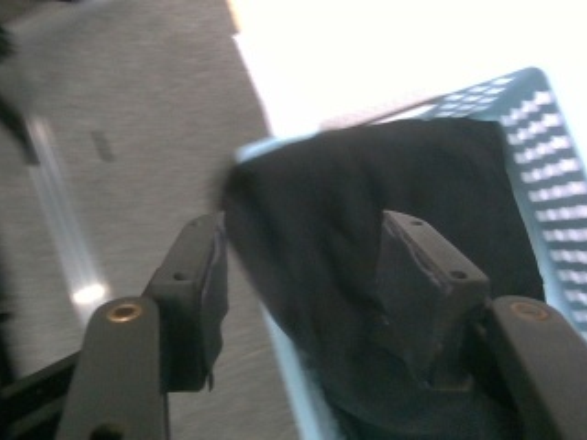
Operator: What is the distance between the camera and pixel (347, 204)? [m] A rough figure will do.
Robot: Maybe 0.28 meters.
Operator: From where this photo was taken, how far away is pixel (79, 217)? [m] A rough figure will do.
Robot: 1.08 meters, roughly.
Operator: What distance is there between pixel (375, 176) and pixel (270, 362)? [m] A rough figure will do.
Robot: Estimated: 0.81 meters.
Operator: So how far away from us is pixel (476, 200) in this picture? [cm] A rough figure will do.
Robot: Around 30 centimeters.
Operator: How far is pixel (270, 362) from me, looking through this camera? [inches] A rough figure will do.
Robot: Roughly 39 inches from the viewpoint.
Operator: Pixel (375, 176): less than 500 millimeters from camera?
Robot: Yes.
